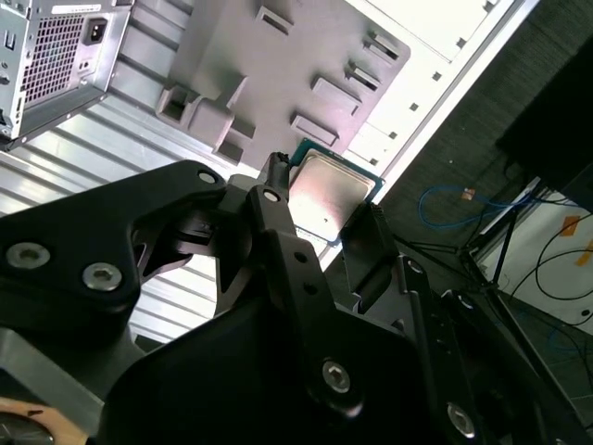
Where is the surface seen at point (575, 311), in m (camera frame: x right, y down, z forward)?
(1.241, 0.405, 1.605)

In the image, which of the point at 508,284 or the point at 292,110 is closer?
the point at 292,110

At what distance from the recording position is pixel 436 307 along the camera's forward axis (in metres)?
0.10

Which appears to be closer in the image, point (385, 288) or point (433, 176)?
point (385, 288)

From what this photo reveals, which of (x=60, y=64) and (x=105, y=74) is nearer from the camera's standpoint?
(x=60, y=64)

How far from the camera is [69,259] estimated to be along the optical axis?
65 millimetres

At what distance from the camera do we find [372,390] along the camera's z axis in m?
0.07

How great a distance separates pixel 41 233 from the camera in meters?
0.07

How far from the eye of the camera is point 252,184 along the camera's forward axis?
128 millimetres

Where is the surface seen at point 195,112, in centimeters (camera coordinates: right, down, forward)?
(-7.8, -8.4, 28.5)

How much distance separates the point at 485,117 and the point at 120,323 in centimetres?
144.3

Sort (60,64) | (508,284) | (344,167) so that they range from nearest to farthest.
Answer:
1. (344,167)
2. (60,64)
3. (508,284)

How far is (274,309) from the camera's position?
8.0 cm

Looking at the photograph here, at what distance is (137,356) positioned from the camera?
68mm

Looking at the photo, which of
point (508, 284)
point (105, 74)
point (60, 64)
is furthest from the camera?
point (508, 284)

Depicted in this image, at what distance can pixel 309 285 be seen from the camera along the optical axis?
0.274 feet

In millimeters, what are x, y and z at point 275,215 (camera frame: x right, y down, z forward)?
(-6, -1, 105)

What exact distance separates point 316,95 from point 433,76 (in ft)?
0.44

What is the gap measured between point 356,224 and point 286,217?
5.8cm

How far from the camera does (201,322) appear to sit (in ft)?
1.99

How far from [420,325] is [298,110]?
1.187 ft

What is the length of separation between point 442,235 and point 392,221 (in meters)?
0.23

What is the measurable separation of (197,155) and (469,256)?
4.244 feet
